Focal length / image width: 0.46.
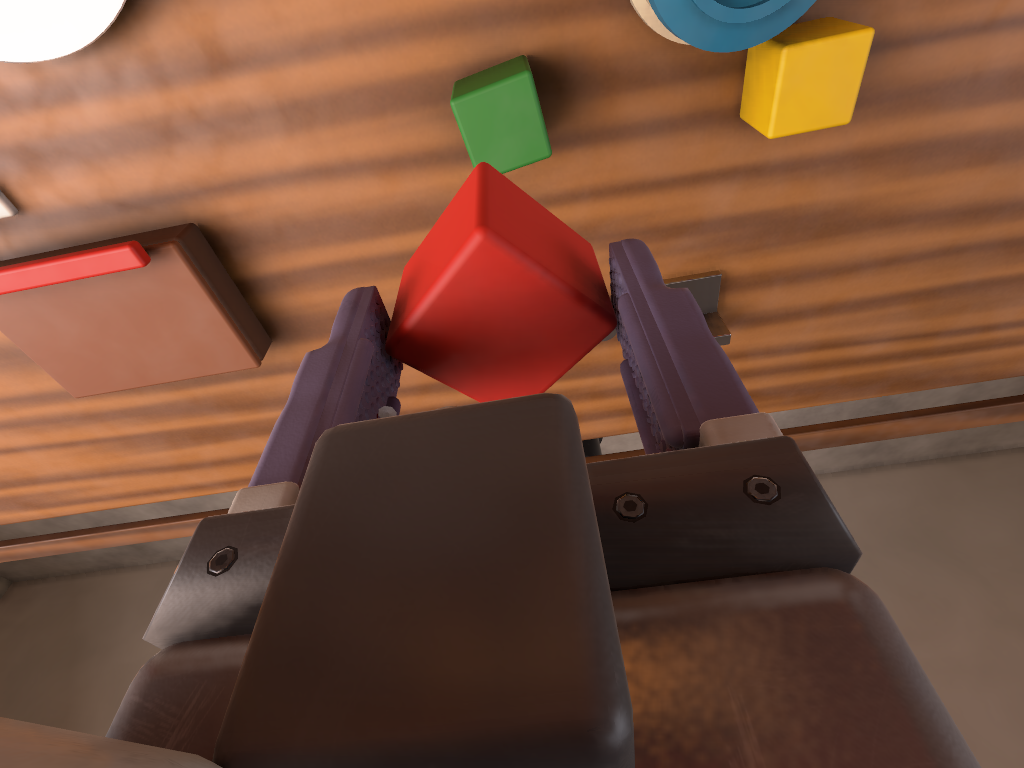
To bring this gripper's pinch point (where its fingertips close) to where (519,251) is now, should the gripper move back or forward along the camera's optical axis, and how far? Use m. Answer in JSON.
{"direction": "back", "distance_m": 0.032}

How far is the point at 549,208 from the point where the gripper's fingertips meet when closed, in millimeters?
252

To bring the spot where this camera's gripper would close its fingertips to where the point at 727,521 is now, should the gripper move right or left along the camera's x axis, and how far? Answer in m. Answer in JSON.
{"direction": "right", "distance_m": 0.032}

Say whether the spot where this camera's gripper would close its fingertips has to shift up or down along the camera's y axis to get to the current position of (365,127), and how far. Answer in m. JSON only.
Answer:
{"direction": "up", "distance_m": 0.150}

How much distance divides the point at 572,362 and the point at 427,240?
0.06 meters

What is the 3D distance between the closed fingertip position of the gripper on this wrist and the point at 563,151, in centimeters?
24.5

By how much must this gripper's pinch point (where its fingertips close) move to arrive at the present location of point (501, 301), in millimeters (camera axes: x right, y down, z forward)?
(1, 4, -24)

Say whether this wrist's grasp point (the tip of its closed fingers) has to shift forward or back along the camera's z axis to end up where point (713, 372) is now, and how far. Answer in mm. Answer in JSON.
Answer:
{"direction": "back", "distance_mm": 59}

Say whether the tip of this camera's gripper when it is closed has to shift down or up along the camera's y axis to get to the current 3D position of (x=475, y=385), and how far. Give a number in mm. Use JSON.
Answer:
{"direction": "down", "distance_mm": 26}

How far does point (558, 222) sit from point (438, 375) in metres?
0.07

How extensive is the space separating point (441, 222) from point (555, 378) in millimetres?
62

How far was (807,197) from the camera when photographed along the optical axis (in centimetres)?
38.3

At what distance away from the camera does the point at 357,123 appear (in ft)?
1.10

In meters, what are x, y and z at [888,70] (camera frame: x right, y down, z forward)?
(0.250, -0.208, 0.326)

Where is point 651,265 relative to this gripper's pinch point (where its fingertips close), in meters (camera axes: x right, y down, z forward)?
(0.041, -0.005, -0.026)

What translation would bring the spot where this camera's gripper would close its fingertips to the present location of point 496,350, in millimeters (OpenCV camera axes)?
(0, 16, -13)

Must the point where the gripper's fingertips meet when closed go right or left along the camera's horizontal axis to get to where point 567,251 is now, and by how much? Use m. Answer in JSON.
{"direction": "right", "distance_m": 0.021}

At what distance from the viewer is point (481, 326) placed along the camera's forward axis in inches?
5.40

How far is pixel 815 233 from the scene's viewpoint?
0.40 metres

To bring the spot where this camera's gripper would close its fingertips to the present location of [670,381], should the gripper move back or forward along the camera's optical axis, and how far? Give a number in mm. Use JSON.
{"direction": "back", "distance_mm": 58}
